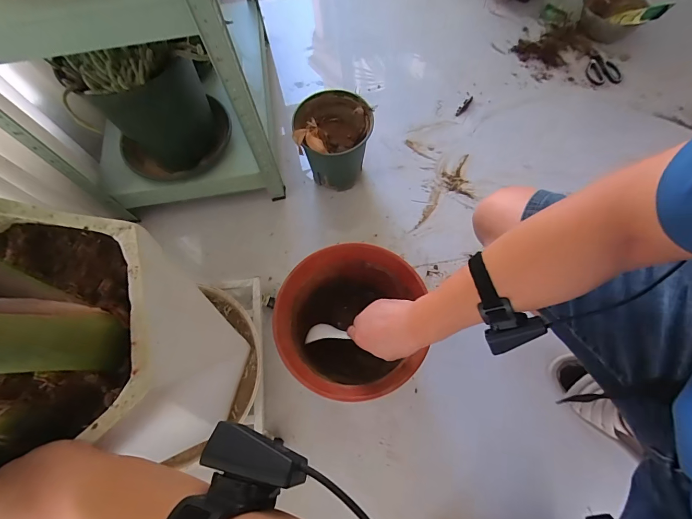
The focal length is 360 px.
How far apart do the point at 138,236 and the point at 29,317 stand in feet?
0.488

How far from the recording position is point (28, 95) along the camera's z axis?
736 mm

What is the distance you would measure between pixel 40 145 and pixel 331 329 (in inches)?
24.45

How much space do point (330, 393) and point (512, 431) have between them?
39.6 cm

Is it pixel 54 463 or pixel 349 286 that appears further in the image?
pixel 349 286

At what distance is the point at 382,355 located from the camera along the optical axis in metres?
0.515

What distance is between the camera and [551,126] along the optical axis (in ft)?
3.295

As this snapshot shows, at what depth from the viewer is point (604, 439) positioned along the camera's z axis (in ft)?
2.132

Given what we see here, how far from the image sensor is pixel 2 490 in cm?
26.1

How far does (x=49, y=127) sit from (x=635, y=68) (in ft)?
5.014

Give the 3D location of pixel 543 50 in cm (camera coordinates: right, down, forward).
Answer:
(59.1, -62.6, 106.7)

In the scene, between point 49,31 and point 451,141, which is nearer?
point 49,31

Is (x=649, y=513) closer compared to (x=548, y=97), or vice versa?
(x=649, y=513)

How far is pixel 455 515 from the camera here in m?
0.636

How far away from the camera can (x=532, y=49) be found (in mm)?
1074

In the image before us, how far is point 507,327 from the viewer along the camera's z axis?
0.432 meters

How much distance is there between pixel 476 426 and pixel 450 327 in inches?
14.52

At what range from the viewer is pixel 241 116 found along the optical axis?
63.6 cm

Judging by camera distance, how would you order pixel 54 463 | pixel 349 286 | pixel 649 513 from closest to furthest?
pixel 54 463
pixel 649 513
pixel 349 286

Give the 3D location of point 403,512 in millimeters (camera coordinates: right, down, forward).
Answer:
(103, 456, 641)

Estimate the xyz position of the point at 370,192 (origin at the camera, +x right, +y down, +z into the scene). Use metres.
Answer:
(0.063, -0.168, 0.898)

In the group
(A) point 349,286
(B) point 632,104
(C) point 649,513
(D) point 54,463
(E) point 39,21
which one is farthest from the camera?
(B) point 632,104

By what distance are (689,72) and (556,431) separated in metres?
1.105
